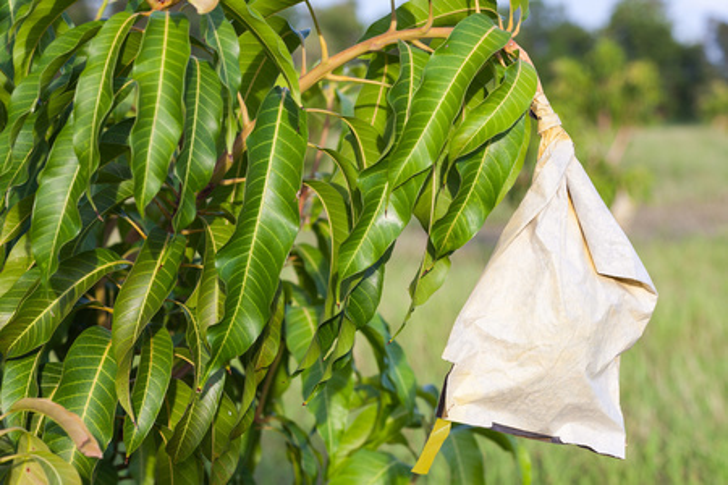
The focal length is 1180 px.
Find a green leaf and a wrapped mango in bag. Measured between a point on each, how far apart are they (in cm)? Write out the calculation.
Green leaf: pixel (262, 225), depth ≈ 94.3 cm
Wrapped mango in bag: pixel (549, 314), depth ≈ 96.1 cm
Difference in the image plane ≈ 24.2 cm
Depth difference = 96.1 − 94.3 = 1.8 cm
Total distance = √(difference in the image plane² + depth difference²) = √(24.2² + 1.8²) = 24.3 cm
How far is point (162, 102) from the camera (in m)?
0.910
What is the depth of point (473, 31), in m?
0.967
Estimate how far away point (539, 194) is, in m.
0.981
